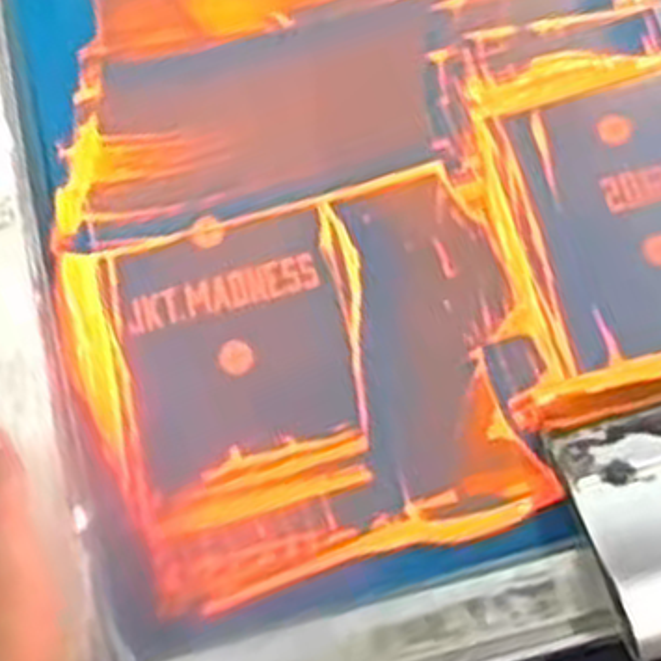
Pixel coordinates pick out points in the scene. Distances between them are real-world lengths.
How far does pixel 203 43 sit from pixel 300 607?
0.28 meters

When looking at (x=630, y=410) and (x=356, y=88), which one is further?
(x=356, y=88)

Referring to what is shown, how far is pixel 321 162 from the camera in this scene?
0.68 meters

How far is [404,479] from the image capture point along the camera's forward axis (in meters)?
0.62

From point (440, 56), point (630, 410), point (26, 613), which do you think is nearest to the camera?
point (26, 613)

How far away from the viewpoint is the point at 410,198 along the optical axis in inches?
26.21

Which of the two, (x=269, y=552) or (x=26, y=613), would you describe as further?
(x=269, y=552)

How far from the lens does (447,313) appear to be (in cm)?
64.7

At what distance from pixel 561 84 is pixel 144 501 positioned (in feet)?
0.90

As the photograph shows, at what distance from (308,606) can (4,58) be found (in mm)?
302

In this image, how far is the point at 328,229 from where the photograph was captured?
2.184 ft

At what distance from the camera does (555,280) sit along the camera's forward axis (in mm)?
648

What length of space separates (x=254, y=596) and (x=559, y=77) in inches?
10.95

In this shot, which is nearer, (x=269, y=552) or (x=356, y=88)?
(x=269, y=552)

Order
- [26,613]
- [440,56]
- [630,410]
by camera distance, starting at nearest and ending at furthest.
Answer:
[26,613] → [630,410] → [440,56]

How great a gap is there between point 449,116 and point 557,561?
215 millimetres

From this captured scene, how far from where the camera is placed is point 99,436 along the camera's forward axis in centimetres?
63.4

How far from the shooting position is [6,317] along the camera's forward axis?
2.081 ft

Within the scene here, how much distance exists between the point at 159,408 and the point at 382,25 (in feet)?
0.72

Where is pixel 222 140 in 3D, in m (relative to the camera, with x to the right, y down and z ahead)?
(-0.052, -0.092, 0.689)

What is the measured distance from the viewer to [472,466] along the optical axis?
2.041 feet

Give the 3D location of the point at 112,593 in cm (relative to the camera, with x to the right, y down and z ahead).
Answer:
(-9.0, 10.8, 61.2)

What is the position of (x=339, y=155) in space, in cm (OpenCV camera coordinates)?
(0.4, -8.4, 68.1)
